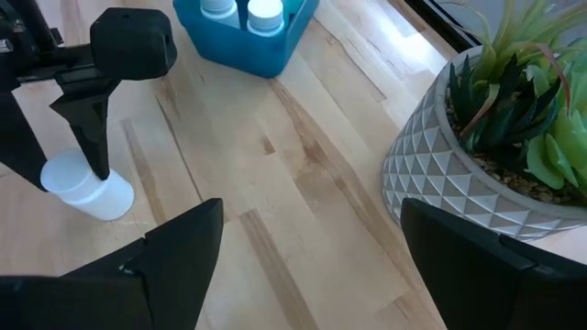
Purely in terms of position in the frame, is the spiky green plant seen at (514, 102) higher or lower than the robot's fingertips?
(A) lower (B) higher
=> B
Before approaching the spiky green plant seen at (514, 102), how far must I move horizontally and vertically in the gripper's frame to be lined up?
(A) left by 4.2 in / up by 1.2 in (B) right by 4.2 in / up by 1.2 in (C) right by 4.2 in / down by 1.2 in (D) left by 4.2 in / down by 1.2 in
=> B
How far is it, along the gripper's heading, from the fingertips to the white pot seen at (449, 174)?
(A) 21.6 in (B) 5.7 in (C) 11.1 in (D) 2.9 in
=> D
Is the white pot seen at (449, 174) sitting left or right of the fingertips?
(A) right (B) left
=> A
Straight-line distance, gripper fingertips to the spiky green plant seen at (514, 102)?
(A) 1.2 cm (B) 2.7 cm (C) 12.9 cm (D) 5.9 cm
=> C
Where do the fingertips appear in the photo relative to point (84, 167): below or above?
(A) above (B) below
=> B
